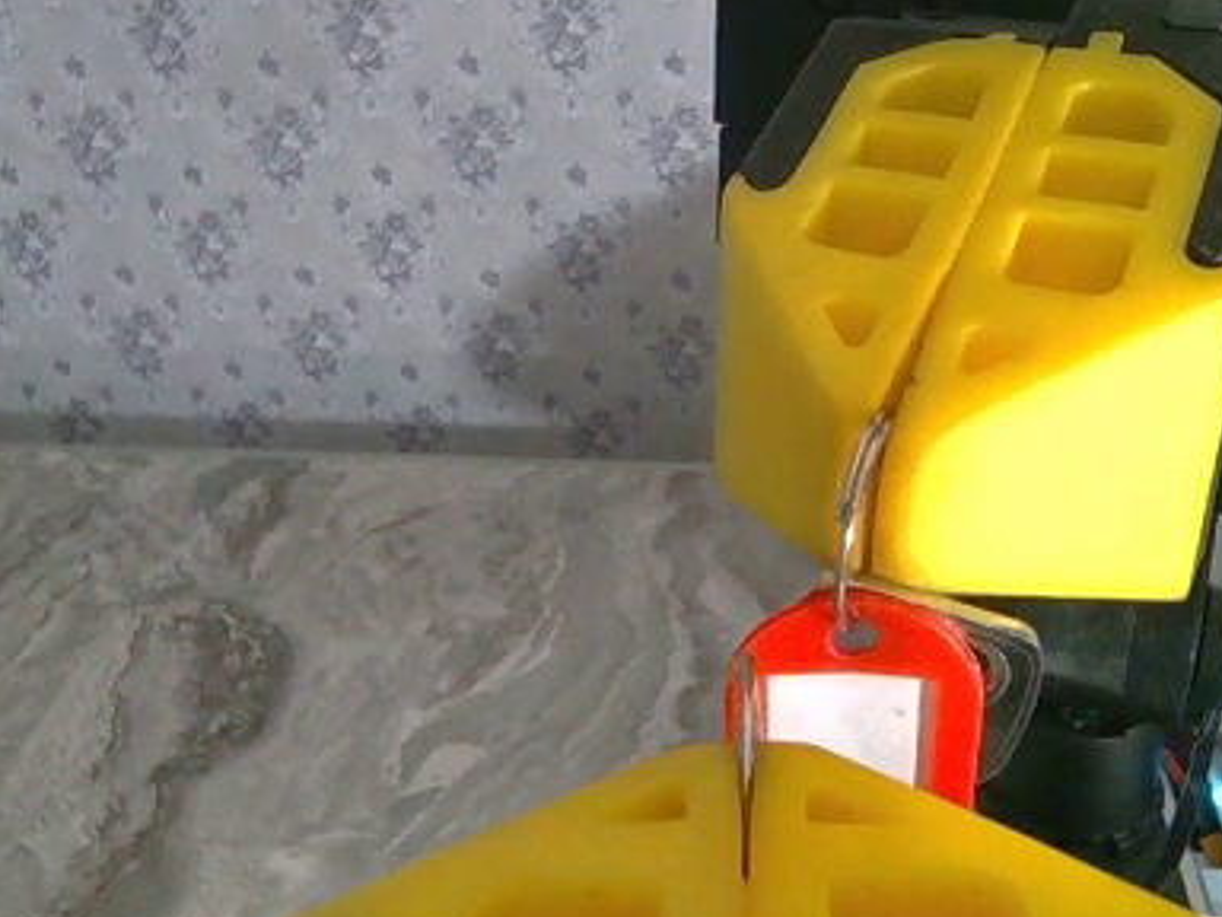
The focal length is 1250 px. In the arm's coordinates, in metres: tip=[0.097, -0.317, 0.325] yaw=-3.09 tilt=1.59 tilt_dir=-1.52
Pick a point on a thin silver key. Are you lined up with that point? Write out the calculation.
Thin silver key: pixel (746, 775)
Where the gripper would land, going straight down: below the picture
Gap right in the picture ≈ 0.001 m
Gap up in the picture ≈ -0.007 m (as if seen from straight overhead; perspective puts the point's pixel above the landing spot)
Picture right, in the arm's axes = (cos(yaw), sin(yaw)) = (cos(-3.09), sin(-3.09)) = (-0.999, -0.052)
Picture up, in the arm's axes = (-sin(yaw), cos(yaw)) = (0.052, -0.999)
Move = gap right × picture right + gap up × picture up = 0.001 × (-0.999, -0.052) + (-0.007) × (0.052, -0.999) = (-0.001, 0.007) m
New position = tip + move = (0.097, -0.317) + (-0.001, 0.007) = (0.096, -0.310) m
Length of the move = √((-0.001)² + 0.007²) = 0.007 m
Lined up (within 0.02 m)? 0.007 < 0.02, so yes
